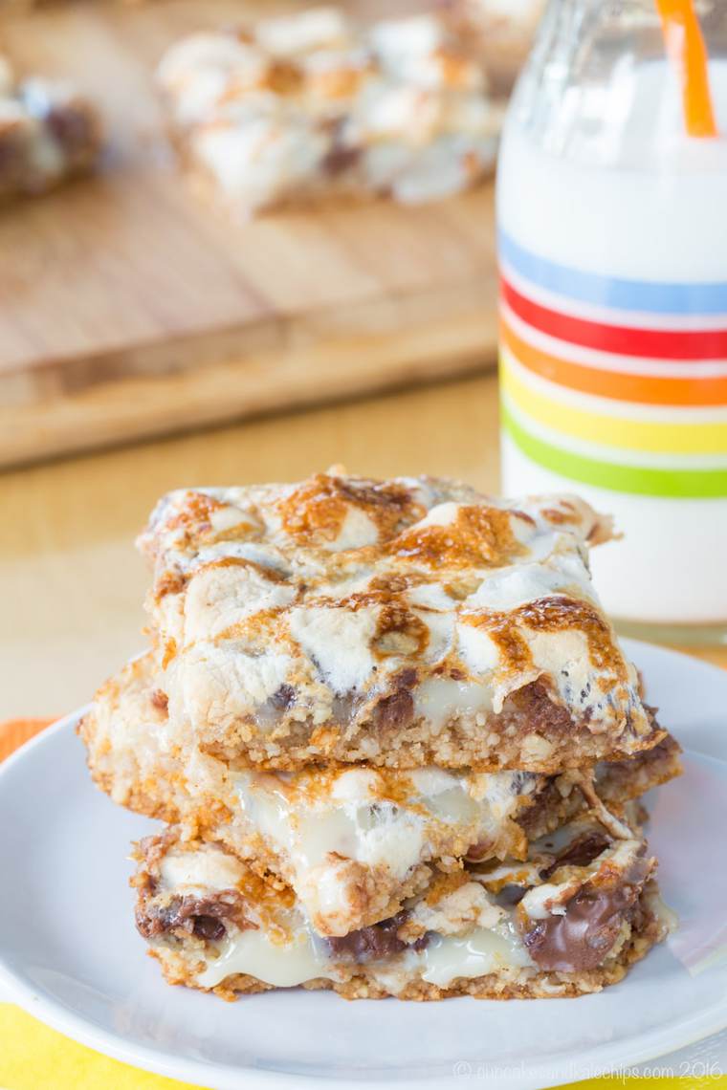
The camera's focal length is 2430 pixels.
<question>Does the stack of s'mores bars lie beyond 50 cm of the camera?</question>
<answer>no</answer>
<question>Work out how far point (577, 872) is from the camera's viewpoint.</question>
<answer>30.4 cm</answer>
<question>What's the distance from my viewpoint to the melted chocolate chunk at (584, 926)?</question>
<answer>29.9 cm</answer>
<question>distance from camera to point (117, 857)?</question>
<answer>33.0 cm</answer>
<question>Camera distance of point (494, 768)?</question>
<answer>30.1 cm</answer>
<question>How far does the camera sit from point (566, 701)?</question>
<answer>29.7 cm</answer>
<question>Calculate the distance from point (494, 768) to the melted chocolate chunk at (584, 926).</question>
<answer>2.2 cm</answer>
